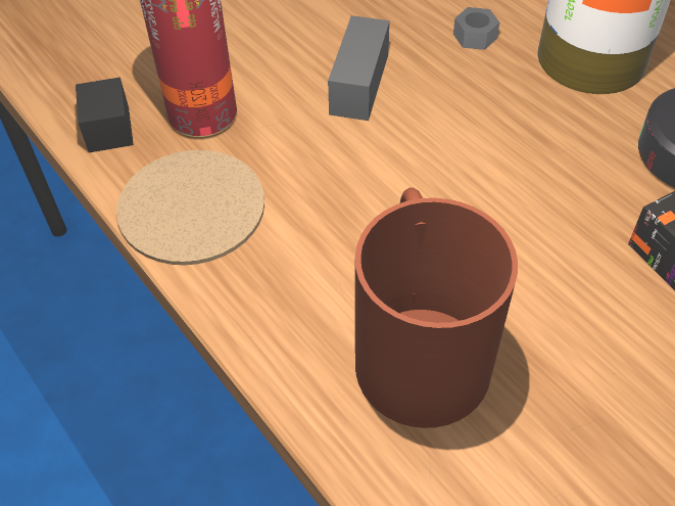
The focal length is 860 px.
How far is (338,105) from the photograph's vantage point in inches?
25.72

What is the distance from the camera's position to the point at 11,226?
163.8 cm

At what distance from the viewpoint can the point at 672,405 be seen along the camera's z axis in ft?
1.66

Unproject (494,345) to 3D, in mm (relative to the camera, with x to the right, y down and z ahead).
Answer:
(84, 49, 458)

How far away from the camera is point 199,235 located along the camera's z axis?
1.927ft

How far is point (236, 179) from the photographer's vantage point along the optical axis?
618 millimetres

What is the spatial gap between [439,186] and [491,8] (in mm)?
214

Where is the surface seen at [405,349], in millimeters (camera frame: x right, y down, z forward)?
(35, 49, 437)

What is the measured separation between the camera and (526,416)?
50.5 centimetres

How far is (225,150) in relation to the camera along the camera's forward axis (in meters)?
0.64

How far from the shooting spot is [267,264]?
0.58m

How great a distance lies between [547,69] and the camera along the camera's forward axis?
0.69m

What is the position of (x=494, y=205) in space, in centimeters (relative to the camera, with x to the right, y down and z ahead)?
(11.1, -3.3, 60.4)

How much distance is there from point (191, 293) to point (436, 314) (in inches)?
6.32

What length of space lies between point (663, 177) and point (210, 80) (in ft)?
1.08
